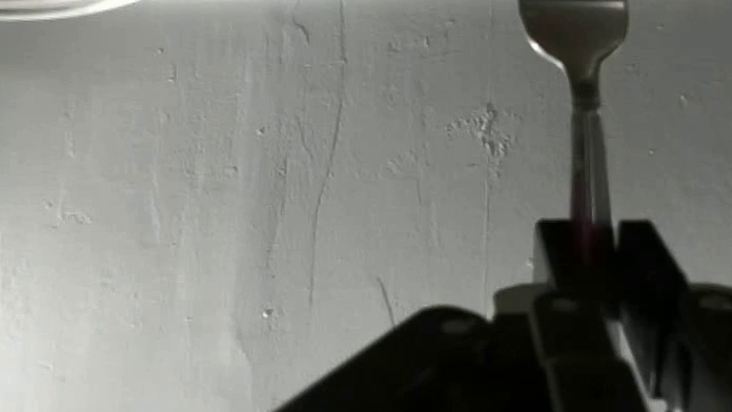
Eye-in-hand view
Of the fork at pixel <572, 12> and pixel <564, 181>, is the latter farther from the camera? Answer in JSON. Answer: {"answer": true}
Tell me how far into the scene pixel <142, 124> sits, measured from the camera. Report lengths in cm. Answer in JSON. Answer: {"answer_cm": 49.4}
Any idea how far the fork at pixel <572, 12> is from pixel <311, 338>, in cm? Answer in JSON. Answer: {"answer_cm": 29.9}
